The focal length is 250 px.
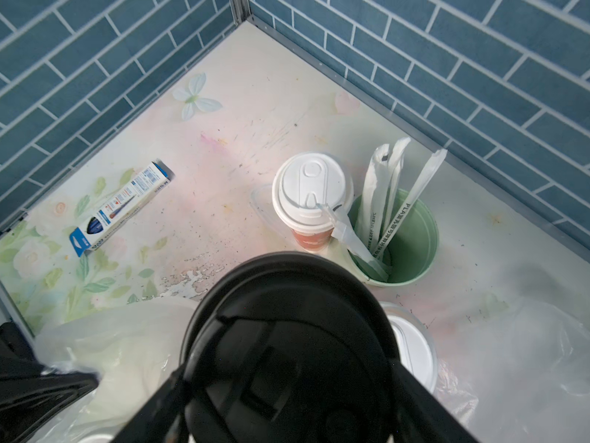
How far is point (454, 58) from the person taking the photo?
39.4 cm

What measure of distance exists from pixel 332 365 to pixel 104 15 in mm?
624

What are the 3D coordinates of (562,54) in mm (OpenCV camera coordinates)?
(313, -183, 315)

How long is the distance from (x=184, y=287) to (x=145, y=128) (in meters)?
0.330

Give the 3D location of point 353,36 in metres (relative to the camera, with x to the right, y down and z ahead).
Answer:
(0.108, -0.323, 0.484)

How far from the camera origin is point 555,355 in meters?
0.390

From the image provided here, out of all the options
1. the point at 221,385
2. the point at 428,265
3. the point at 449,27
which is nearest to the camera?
the point at 221,385

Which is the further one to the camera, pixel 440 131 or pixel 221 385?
pixel 440 131

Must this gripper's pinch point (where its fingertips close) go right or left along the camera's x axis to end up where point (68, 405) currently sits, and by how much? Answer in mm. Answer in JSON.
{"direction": "left", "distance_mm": 176}

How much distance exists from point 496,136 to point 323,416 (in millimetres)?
510

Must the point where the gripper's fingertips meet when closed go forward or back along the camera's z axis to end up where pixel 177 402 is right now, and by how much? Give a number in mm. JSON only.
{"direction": "back", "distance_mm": 18}

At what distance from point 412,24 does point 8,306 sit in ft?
2.634

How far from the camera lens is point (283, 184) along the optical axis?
0.274 metres

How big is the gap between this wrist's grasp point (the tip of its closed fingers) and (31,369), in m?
0.206

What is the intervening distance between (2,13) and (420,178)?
23.53 inches

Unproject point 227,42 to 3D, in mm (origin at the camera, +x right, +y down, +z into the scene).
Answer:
(-159, -388, 585)

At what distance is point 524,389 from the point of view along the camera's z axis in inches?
14.79

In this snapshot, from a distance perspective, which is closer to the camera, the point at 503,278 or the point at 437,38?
the point at 437,38

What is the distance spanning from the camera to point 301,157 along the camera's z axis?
0.922 feet

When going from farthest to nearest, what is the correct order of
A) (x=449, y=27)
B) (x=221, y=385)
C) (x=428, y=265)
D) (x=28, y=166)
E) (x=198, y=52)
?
1. (x=198, y=52)
2. (x=28, y=166)
3. (x=449, y=27)
4. (x=428, y=265)
5. (x=221, y=385)

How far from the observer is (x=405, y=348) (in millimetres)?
224

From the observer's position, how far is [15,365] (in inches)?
6.44

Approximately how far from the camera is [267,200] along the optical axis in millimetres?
466

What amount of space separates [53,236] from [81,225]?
0.230ft

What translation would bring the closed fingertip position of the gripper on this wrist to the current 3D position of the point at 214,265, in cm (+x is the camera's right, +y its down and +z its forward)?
(-13.7, 2.0, 33.5)

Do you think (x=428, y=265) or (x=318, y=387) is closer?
(x=318, y=387)

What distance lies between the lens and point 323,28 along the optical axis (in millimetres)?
516
